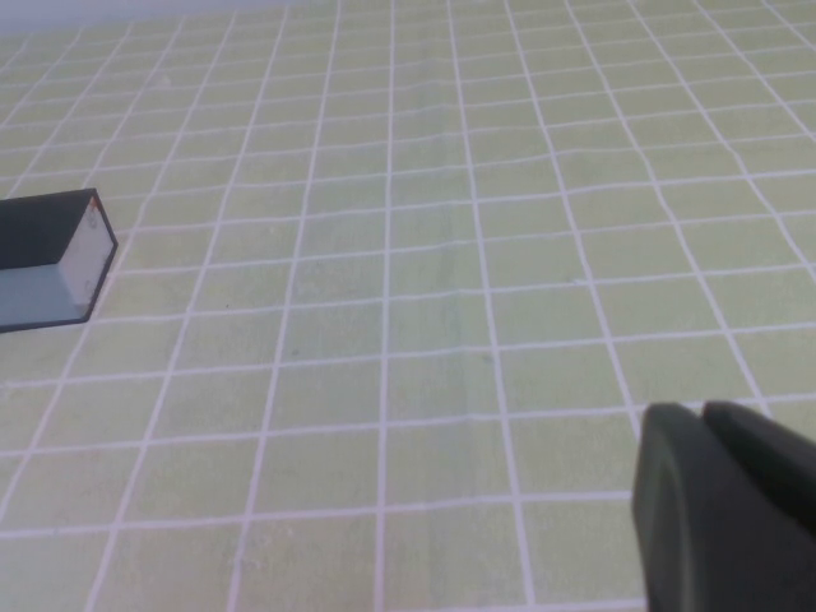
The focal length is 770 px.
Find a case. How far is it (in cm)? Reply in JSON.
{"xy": [51, 262], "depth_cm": 37.3}
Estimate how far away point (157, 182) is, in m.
0.508
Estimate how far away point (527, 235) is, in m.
0.416
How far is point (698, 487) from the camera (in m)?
0.089
